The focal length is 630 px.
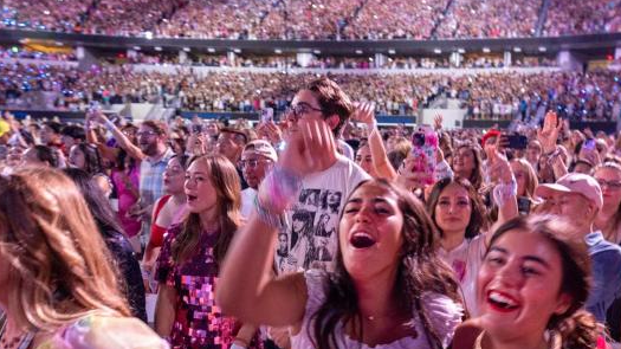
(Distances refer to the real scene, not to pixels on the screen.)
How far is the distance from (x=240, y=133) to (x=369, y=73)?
28.3 metres

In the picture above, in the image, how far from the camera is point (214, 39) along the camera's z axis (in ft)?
125

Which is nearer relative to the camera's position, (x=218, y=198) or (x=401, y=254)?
(x=401, y=254)

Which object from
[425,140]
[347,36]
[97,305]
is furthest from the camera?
[347,36]

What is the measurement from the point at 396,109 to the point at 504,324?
29.1 m

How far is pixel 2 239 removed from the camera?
1758 millimetres

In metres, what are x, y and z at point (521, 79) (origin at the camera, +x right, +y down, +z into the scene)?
(10.21, -4.58, 29.96)

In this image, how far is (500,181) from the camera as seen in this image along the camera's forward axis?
146 inches

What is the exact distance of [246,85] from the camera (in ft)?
118

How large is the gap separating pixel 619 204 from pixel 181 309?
266 cm

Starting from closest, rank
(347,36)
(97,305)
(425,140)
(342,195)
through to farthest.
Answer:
(97,305) → (342,195) → (425,140) → (347,36)

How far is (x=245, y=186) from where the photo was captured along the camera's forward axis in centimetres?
713

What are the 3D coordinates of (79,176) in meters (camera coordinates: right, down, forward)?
(-1.22, 0.02, 3.57)

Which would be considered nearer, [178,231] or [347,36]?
[178,231]

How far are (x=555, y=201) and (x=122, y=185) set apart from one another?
5554 mm

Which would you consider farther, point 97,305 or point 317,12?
point 317,12

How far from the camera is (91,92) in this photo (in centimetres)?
3441

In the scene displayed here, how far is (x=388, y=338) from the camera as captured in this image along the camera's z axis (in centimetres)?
185

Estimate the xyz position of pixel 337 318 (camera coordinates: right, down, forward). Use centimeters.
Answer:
(8, 43, 186)

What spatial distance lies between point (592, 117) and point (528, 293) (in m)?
23.4

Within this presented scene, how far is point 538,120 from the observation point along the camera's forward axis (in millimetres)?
23767

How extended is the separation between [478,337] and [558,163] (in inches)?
163

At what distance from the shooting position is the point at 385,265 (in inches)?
75.7
